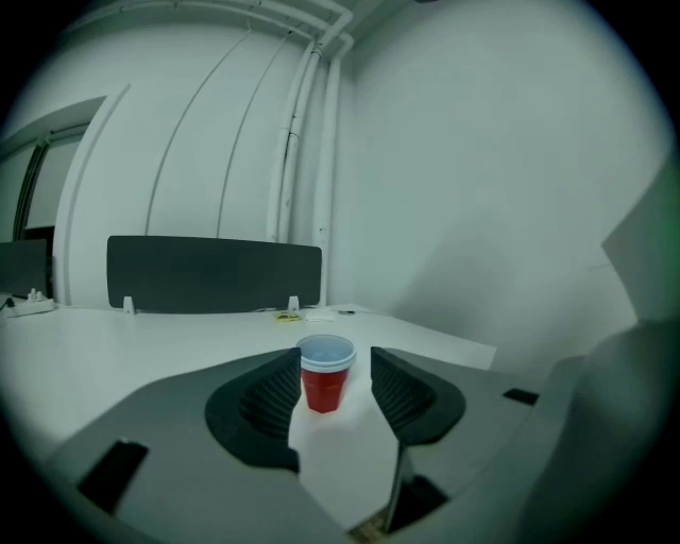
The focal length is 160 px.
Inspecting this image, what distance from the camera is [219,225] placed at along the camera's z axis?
0.53 metres

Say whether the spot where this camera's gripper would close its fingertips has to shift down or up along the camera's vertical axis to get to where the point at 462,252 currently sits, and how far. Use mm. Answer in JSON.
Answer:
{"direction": "up", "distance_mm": 119}

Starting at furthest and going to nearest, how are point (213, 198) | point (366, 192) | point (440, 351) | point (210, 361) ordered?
1. point (366, 192)
2. point (213, 198)
3. point (440, 351)
4. point (210, 361)

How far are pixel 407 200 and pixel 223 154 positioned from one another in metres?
0.83

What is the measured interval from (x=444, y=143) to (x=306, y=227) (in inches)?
27.55

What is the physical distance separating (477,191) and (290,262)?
2.290 ft

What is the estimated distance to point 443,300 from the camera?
50.9 centimetres

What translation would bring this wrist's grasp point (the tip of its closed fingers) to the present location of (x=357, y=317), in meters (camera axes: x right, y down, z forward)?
(0.050, 0.111, 0.456)

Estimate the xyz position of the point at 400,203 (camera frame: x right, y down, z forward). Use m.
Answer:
(0.264, -0.310, 0.667)

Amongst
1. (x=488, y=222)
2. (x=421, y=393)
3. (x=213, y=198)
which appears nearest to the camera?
(x=421, y=393)

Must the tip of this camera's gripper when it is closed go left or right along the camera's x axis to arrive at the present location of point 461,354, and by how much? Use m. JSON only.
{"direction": "right", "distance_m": 0.258}

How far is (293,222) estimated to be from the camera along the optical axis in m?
0.70

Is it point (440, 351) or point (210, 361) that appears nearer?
point (210, 361)

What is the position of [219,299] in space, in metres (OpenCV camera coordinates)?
(-0.407, 0.090, 0.455)

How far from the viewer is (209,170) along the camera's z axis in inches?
18.98

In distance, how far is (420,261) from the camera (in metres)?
0.59

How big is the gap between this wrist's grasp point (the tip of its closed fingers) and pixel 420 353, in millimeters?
287

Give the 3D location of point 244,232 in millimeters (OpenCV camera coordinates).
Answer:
(-396, -164, 589)

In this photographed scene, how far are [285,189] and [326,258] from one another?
1.127ft

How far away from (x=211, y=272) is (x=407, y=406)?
0.59 m

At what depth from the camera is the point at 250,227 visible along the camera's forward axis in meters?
0.60

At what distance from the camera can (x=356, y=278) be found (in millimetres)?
910

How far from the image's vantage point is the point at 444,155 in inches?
18.76

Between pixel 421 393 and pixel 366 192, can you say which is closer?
pixel 421 393

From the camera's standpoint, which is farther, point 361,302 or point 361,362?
point 361,302

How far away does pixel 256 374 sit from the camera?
62 mm

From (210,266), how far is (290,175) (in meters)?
0.48
